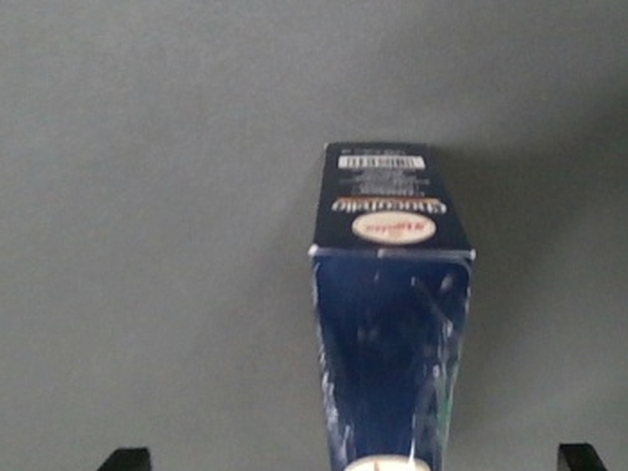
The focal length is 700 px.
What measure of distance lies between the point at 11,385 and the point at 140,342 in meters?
0.064

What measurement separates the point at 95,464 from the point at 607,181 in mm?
265

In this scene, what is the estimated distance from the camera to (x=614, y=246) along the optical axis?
0.286 metres

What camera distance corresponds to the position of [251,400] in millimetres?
320

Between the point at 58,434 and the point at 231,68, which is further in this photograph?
the point at 58,434

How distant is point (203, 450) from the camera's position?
0.331m

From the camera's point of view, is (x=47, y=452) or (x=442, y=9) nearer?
(x=442, y=9)

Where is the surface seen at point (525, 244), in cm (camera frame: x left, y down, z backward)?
(-9.0, 0.4, -28.8)

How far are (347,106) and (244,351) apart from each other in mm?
118

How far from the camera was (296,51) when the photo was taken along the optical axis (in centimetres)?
26.3

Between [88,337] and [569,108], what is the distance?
0.226 meters

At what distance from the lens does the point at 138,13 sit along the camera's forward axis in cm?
26.5

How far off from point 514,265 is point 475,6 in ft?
0.362

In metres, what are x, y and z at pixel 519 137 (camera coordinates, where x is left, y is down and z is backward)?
(-0.082, -0.039, -0.269)

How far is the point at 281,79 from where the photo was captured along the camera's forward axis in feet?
0.879

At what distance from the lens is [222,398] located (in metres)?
0.321

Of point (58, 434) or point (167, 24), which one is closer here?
point (167, 24)

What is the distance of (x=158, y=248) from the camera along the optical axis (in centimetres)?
29.9

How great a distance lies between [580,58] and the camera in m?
0.255

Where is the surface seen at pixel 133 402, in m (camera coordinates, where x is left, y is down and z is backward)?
(0.080, 0.075, -0.326)

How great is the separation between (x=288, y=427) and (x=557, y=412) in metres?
0.126
